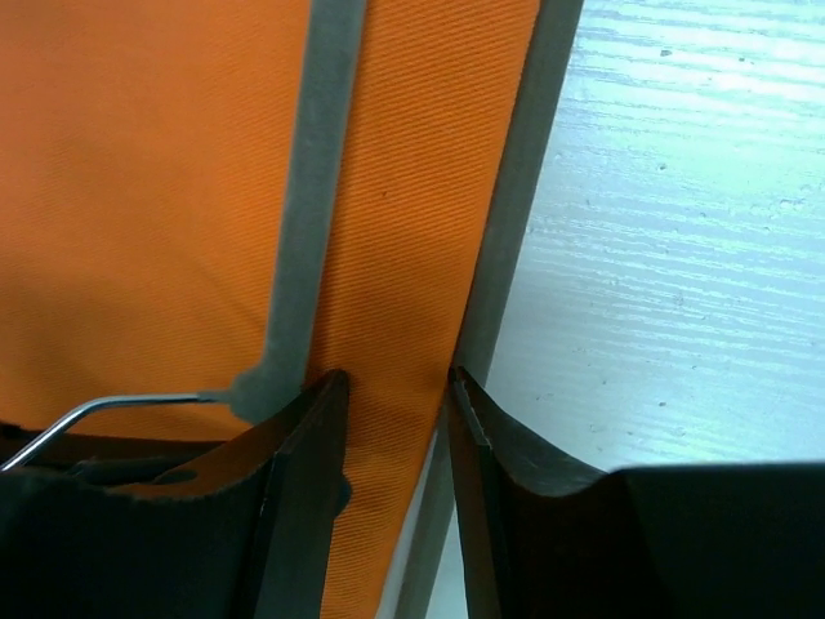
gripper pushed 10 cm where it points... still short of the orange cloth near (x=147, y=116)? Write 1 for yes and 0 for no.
0
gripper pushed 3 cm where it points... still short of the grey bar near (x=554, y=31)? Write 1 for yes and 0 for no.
1
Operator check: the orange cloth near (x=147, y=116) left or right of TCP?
Left
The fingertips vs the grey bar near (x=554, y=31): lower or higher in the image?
Lower
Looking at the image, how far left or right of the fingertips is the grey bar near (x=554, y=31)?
Right by 1.6 in
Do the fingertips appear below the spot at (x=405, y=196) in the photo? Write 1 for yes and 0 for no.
1
